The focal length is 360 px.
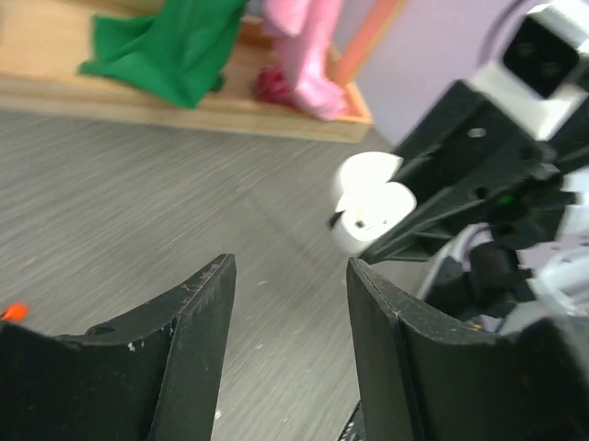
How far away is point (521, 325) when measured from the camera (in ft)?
2.017

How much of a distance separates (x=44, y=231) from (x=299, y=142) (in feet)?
1.271

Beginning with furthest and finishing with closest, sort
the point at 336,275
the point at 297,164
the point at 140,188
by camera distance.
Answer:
the point at 297,164
the point at 336,275
the point at 140,188

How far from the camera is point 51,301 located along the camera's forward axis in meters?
0.328

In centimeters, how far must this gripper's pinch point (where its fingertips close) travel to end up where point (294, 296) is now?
30.9

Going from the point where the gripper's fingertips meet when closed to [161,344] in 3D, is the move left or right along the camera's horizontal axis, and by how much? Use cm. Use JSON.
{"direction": "left", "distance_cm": 2.2}

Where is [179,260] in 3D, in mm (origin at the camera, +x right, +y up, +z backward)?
(-129, -43, -406)

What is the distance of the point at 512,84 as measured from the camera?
0.724ft

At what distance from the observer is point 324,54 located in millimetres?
533

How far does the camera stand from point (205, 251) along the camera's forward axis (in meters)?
0.426

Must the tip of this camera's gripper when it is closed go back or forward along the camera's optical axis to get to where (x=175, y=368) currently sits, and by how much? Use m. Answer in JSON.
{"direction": "back", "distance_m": 0.076}

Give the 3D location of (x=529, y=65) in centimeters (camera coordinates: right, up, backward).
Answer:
(13.8, 9.2, -20.9)

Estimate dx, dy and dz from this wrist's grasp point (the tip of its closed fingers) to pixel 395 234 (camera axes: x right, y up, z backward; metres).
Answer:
(0.059, 0.010, -0.054)

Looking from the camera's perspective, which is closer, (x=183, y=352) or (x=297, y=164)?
(x=183, y=352)

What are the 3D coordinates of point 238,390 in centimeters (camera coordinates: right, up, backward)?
(-5.6, -17.1, -36.2)

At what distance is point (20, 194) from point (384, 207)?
1.224ft

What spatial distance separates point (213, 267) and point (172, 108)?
0.410m

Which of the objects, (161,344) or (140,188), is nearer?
(161,344)

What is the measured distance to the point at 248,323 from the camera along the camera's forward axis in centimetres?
40.4

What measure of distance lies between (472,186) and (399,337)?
164 millimetres

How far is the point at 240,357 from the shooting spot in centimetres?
38.0

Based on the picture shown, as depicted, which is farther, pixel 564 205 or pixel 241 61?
pixel 241 61

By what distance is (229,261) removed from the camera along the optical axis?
135mm

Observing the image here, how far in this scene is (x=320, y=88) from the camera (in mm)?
515

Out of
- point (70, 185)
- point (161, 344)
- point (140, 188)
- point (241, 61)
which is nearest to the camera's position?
point (161, 344)

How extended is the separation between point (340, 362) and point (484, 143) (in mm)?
306

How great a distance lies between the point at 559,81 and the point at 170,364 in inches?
9.56
